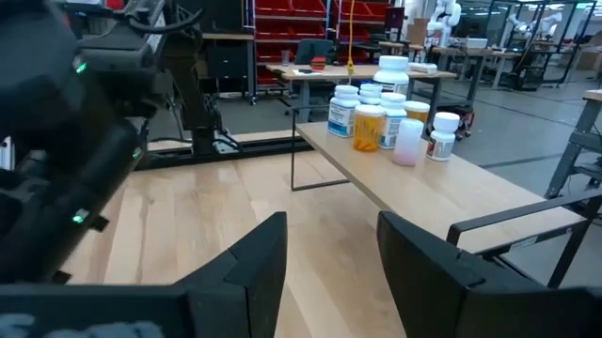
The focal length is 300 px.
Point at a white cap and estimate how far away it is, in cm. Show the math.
Location: (446, 122)
Opposite edges: (434, 122), (458, 122)
Span in the image = 458 − 434 = 24 px
Real span ≈ 3.3 cm
Depth = focal length × real span ÷ span in the image = 300 × 3.3 ÷ 24 = 41.2 cm
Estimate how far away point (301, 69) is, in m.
2.691
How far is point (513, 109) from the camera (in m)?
4.263
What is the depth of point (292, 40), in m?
3.842
